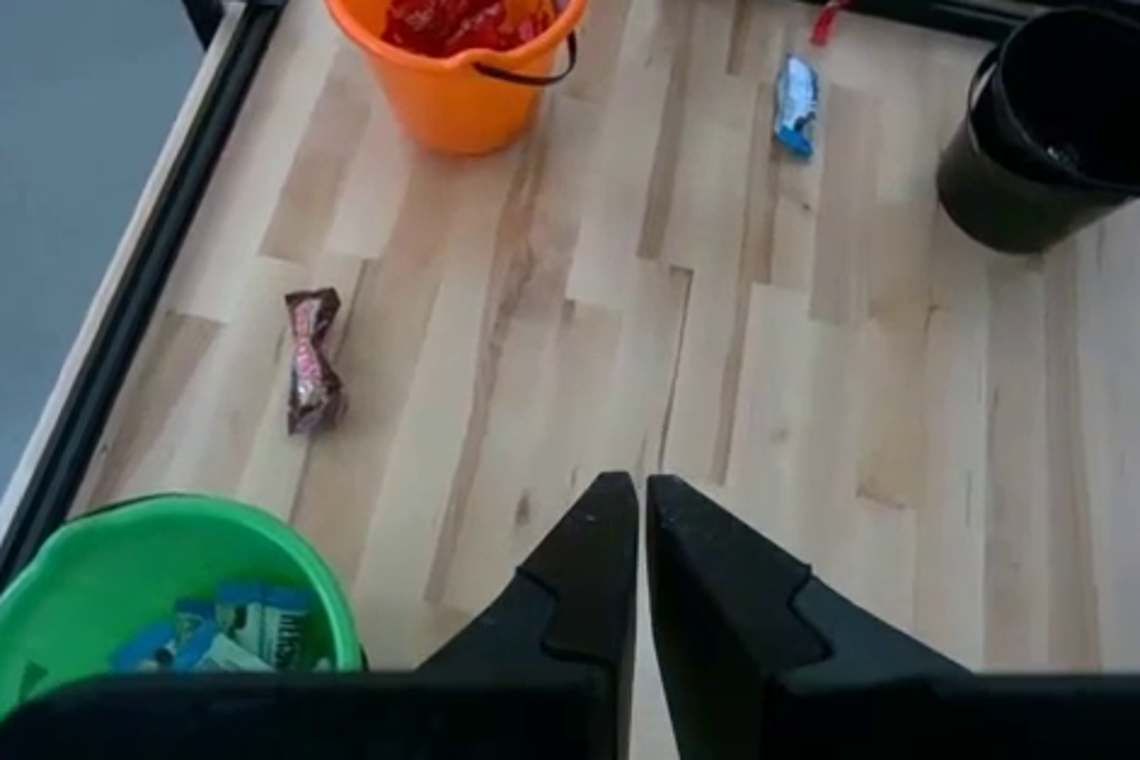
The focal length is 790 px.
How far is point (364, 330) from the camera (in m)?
0.538
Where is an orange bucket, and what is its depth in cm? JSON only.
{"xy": [463, 95], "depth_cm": 49.6}
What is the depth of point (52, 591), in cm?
35.6
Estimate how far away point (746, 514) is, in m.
0.512
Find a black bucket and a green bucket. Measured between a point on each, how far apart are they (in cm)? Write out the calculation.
Black bucket: at (1087, 124), depth ~ 58.8 cm
Green bucket: at (146, 555), depth ~ 38.7 cm
Gap across the image ~ 66.4 cm
Depth gap = 58.8 - 38.7 = 20.1 cm
Straight-line distance = sqrt(gap across the image**2 + depth gap**2) = sqrt(66.4**2 + 20.1**2) = 69.4 cm
